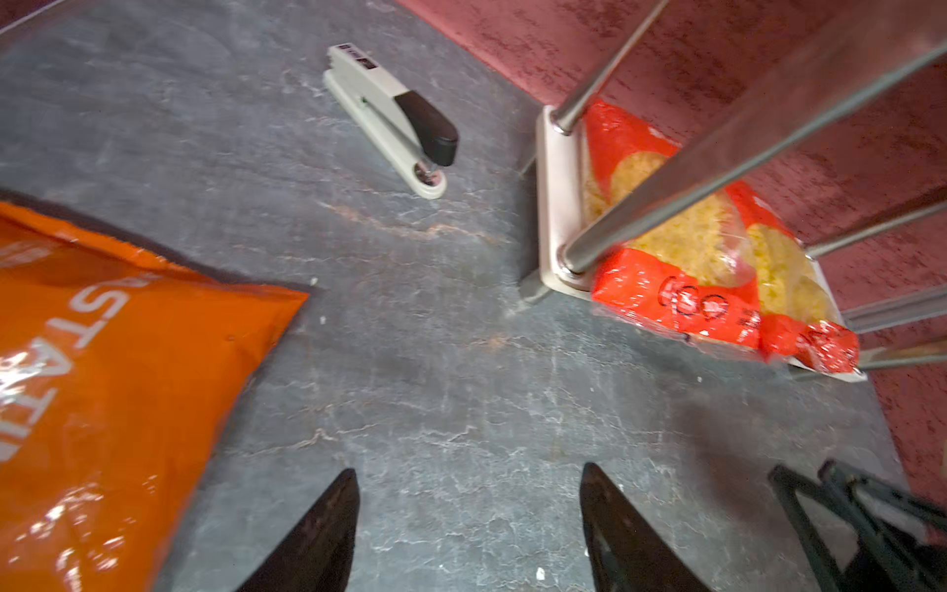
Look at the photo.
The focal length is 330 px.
1. How far from the orange bag at (133,344) is the stapler at (409,130), in cm?
About 23.0 cm.
2. How far does the camera sit from the orange bag at (133,344), in cm?
About 15.1 cm.
3. The stapler at (409,130) width, in cm?
About 6.2 cm.
4. how long is the stapler at (409,130) actually, not in the image
Measure in cm.
About 14.2 cm.
